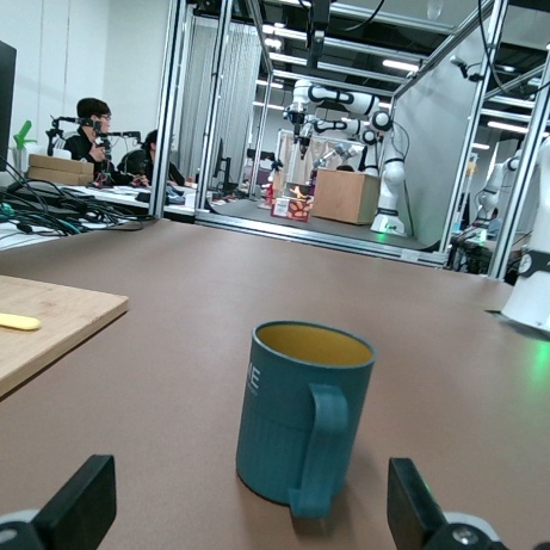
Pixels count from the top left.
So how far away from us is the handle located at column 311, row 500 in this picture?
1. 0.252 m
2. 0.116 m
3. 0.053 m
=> 1
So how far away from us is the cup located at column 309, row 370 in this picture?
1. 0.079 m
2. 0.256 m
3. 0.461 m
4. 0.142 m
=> 2
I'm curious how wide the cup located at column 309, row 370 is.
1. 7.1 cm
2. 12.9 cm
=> 1
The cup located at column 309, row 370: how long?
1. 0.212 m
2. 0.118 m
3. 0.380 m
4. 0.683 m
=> 2
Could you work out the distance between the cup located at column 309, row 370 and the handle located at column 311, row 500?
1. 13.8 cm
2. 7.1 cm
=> 2
